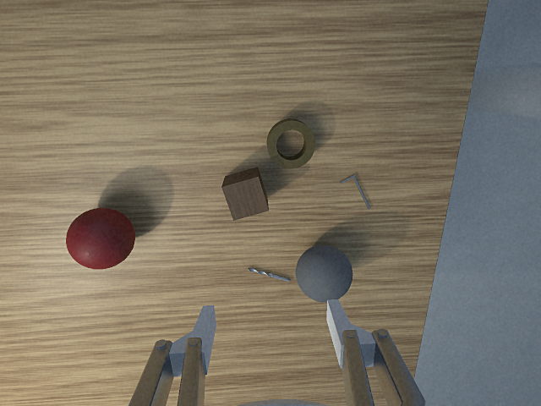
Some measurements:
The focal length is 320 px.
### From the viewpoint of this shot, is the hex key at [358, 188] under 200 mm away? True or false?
False

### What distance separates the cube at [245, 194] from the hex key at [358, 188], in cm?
Close to 13.7 cm.

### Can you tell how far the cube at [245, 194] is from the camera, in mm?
Around 328 mm.

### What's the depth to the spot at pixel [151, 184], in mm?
Estimated at 360 mm.

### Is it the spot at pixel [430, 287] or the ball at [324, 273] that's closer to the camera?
The ball at [324, 273] is in front.

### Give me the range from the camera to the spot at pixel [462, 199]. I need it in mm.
It's 1245 mm away.

